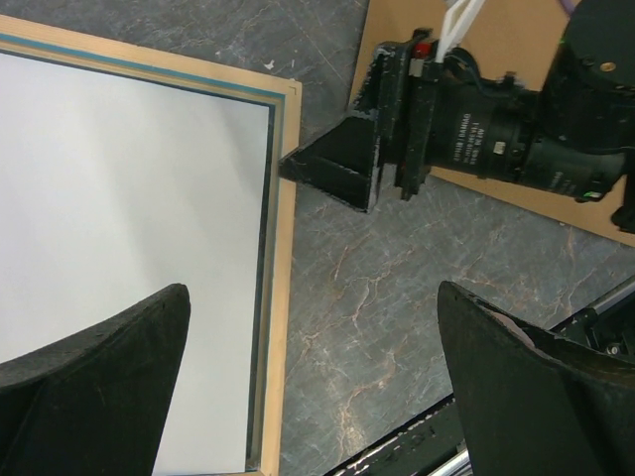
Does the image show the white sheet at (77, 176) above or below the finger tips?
above
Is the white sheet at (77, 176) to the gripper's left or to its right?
left
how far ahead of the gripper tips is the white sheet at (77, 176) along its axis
about 164 millimeters
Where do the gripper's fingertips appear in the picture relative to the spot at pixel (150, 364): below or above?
above
